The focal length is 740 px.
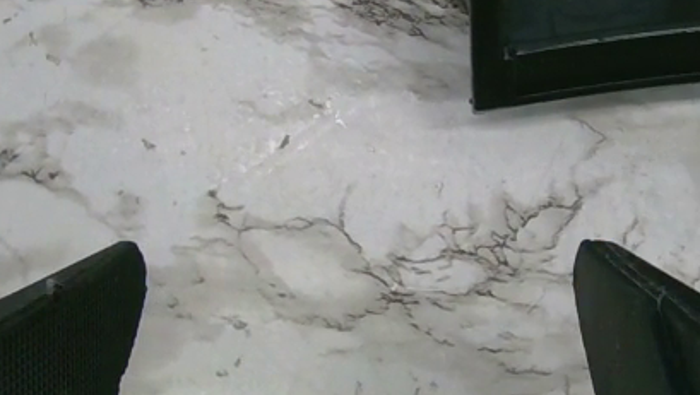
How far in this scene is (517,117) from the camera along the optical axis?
0.294 m

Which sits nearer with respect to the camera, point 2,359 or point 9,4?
point 2,359

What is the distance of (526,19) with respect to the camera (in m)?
0.292

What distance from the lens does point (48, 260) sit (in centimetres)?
30.8

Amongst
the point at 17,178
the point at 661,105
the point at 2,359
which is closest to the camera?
the point at 2,359

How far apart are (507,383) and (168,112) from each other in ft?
0.571

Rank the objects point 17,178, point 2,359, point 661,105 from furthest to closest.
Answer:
point 17,178 > point 661,105 > point 2,359

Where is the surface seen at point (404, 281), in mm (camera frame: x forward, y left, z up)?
(296, -22, -33)

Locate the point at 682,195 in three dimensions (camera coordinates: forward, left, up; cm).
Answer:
(28.8, -13.2, 0.1)

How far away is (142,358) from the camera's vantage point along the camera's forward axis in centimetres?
30.4

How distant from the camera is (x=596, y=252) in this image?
137 mm

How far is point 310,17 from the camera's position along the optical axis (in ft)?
0.992

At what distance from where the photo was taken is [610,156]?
0.954ft

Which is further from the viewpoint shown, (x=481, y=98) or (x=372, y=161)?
(x=372, y=161)

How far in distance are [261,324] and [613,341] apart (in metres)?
0.195

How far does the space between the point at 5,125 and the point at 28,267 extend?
0.193 ft

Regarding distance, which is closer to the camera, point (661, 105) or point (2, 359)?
point (2, 359)

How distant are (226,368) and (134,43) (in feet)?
0.450

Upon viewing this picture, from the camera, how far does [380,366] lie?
0.970 ft

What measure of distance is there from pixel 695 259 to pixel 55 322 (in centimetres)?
25.1

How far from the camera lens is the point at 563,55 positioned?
0.250 metres

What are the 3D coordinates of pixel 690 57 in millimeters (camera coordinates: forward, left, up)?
(253, -121, 50)

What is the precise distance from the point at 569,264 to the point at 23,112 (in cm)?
23.0
